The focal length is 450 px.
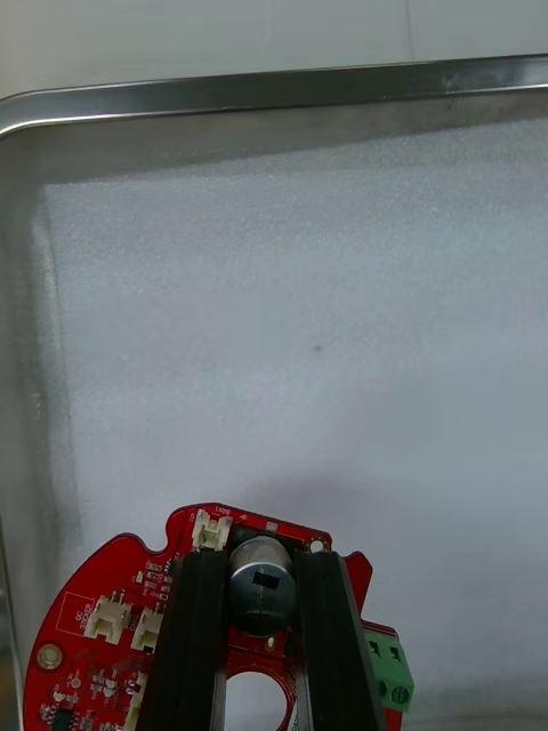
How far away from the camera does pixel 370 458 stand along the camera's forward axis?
17.6cm

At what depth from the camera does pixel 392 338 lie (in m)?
0.175

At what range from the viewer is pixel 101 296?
16.9 centimetres

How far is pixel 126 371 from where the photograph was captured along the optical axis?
6.70 inches

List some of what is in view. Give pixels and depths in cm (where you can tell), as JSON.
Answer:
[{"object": "board", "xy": [103, 640]}, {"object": "tray", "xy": [287, 86], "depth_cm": 14.2}]

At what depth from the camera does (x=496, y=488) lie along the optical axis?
0.586 ft

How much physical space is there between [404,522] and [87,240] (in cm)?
16.4

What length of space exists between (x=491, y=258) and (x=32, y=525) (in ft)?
0.662

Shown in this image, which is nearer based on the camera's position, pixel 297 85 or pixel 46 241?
pixel 297 85

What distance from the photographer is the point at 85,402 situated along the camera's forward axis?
0.169 m

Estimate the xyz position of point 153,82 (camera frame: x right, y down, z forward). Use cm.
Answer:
(-3.4, -8.5, 14.0)

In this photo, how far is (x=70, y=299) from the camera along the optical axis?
0.552 feet

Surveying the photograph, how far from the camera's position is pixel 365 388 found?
0.175 meters

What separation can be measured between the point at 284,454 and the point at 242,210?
0.311ft

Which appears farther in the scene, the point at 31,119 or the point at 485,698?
the point at 485,698

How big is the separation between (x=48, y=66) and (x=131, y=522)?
177 mm

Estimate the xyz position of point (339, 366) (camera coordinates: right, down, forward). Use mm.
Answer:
(30, 4, 175)
